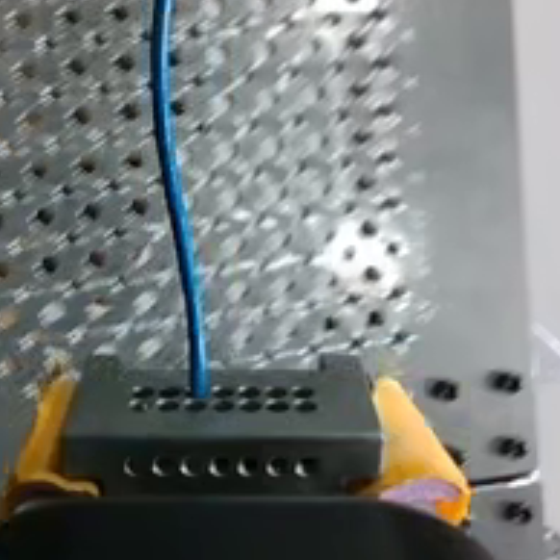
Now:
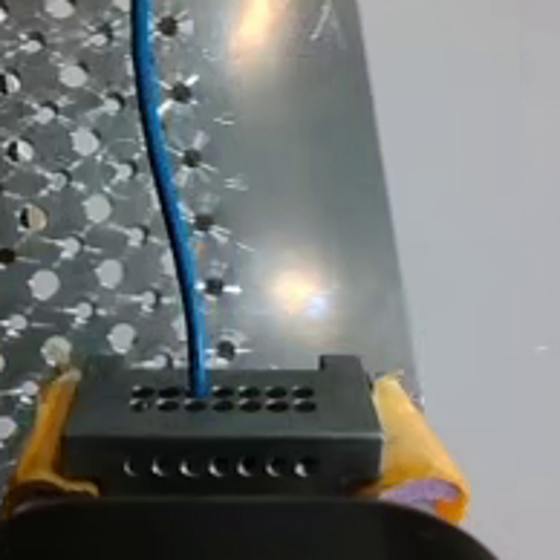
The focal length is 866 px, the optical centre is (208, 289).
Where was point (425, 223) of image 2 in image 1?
[536, 83]
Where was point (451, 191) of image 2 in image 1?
[557, 60]
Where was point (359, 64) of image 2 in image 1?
out of view
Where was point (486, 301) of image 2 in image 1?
out of view
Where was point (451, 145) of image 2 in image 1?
out of view
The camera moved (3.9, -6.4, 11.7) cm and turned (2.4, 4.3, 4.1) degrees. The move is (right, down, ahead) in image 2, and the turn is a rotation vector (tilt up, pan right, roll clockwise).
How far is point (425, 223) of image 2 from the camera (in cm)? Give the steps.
Match in image 1: (536, 83)
Lens distortion: small
Without the rotation = (536, 83) rotated by (-2.4, -4.3, -4.1) degrees = (447, 106)
Disparity in y = 106 - 223 = -117 px
Pixels from centre = 106 - 289 = -183 px
Depth = (focal length * move down - pixels from centre * move ahead) / disparity = (866 * (-6.4) - (-183) * 11.7) / (-117) = (-5542.4 - (-2141.1)) / (-117) = -3401.3 / (-117) = 29.1 cm
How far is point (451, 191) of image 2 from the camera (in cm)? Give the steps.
Match in image 1: (557, 60)
Lens distortion: small
Without the rotation = (557, 60) rotated by (-2.4, -4.3, -4.1) degrees = (465, 83)
Disparity in y = 83 - 191 = -108 px
Pixels from centre = 83 - 289 = -206 px
Depth = (focal length * move down - pixels from centre * move ahead) / disparity = (866 * (-6.4) - (-206) * 11.7) / (-108) = (-5542.4 - (-2410.2)) / (-108) = -3132.2 / (-108) = 29.0 cm
